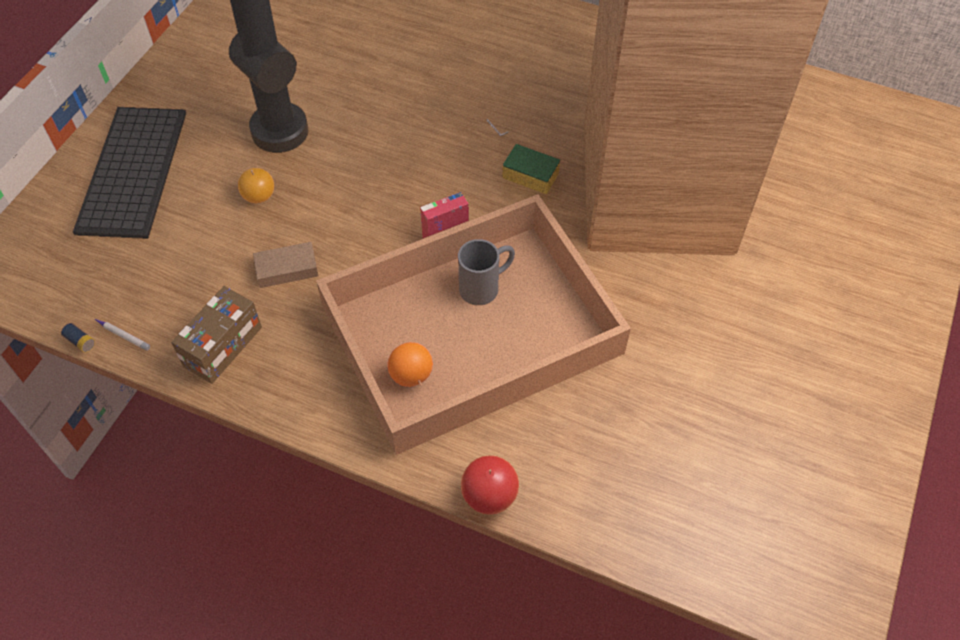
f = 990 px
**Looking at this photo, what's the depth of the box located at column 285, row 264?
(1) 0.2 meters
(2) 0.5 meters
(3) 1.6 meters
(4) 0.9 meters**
(3) 1.6 meters

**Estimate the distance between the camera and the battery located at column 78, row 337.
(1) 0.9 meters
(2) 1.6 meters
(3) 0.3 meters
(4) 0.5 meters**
(2) 1.6 meters

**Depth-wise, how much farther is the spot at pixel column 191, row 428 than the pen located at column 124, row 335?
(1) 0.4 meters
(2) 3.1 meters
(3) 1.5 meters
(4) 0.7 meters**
(4) 0.7 meters

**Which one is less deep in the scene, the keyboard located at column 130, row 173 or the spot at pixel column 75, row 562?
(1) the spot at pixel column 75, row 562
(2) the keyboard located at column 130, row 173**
(2) the keyboard located at column 130, row 173

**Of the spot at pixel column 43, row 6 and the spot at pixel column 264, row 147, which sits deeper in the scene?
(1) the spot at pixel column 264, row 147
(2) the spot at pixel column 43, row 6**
(2) the spot at pixel column 43, row 6

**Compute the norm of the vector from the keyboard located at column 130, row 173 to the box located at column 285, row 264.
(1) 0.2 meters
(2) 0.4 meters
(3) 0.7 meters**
(2) 0.4 meters

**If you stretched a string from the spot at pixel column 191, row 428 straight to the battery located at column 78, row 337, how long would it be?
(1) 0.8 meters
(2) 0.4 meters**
(1) 0.8 meters

